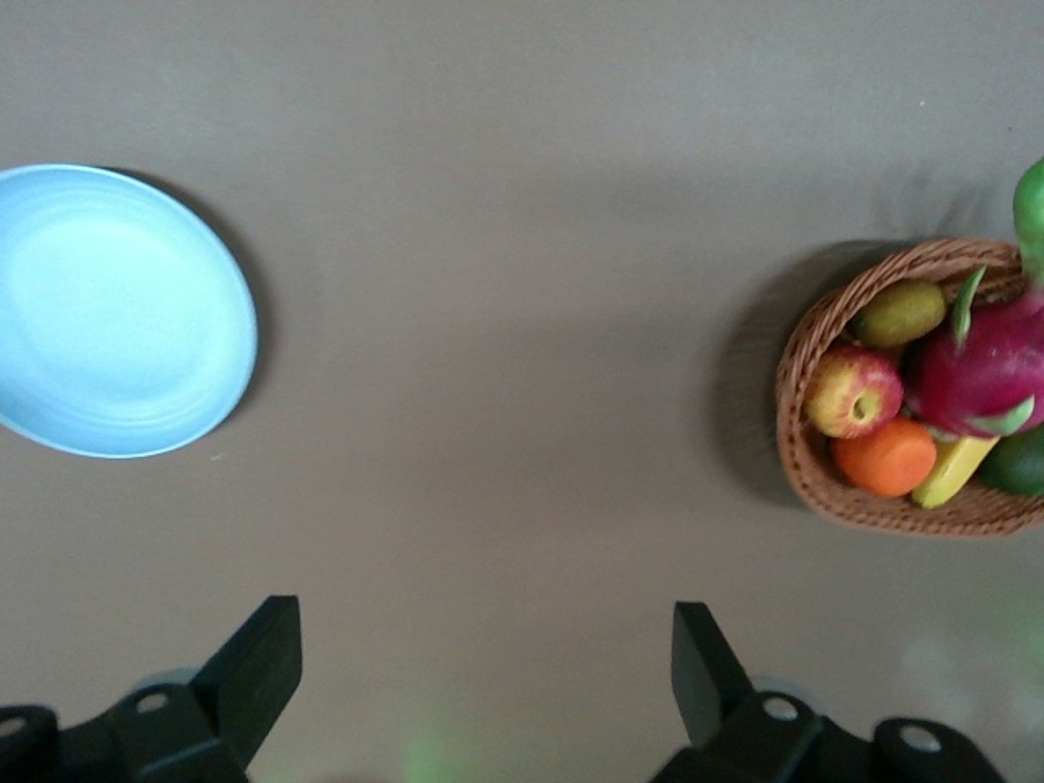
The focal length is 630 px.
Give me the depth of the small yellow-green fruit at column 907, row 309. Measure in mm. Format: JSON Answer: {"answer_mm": 461}
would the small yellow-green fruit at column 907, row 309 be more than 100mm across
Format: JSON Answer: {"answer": false}
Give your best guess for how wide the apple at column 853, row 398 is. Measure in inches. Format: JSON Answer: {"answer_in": 2.8}
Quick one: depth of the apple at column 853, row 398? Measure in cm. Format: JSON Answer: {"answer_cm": 47.3}
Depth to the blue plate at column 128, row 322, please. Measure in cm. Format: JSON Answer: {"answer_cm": 43.5}
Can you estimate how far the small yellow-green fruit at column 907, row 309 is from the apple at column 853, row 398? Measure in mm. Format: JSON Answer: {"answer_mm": 75}
